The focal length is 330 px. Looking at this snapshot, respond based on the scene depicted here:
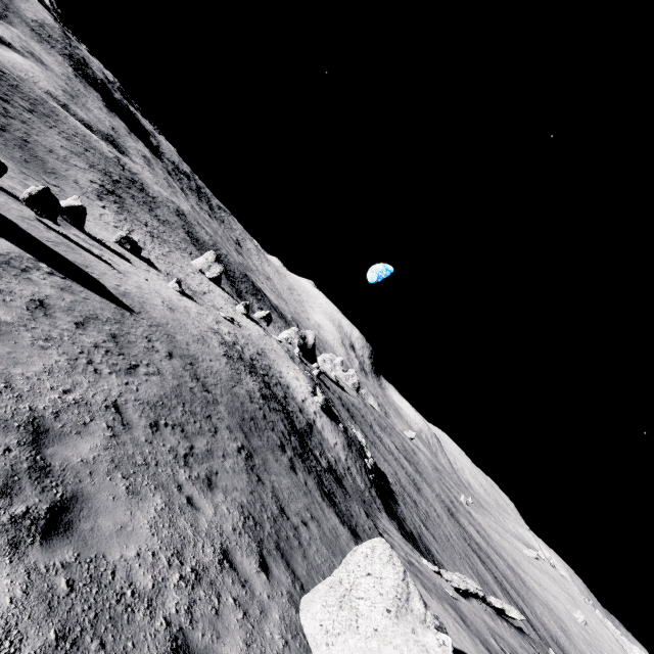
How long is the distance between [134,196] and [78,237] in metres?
52.3

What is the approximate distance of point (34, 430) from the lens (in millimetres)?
5383

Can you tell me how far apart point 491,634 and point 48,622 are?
19.4 meters

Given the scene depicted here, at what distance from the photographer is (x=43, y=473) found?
4867 millimetres

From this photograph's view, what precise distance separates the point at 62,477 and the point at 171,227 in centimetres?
7994

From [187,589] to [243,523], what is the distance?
276 centimetres

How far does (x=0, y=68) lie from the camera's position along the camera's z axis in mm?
50031

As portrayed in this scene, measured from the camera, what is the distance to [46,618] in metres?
3.32

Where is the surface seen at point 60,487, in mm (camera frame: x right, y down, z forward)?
(-3978, 2405, 4887)

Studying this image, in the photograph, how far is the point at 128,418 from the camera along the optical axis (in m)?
7.64

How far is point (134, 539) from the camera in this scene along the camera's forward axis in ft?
16.6

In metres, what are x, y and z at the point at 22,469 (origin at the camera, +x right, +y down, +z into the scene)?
(-4.35, 2.04, 4.68)

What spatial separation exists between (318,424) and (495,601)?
17162 millimetres

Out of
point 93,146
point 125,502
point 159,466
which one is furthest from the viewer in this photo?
point 93,146

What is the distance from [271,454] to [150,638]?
10.0m

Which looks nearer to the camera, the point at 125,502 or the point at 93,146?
the point at 125,502

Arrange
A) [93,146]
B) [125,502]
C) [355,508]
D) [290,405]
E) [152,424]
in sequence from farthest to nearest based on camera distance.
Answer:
[93,146] > [290,405] > [355,508] > [152,424] > [125,502]

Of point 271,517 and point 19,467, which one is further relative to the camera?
point 271,517

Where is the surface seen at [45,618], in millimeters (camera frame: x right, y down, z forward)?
(-2857, 2961, 3318)

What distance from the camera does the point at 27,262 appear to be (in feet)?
34.7

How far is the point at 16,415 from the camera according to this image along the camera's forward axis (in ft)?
17.6

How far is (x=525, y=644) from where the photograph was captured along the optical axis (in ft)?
56.1

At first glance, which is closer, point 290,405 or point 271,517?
point 271,517
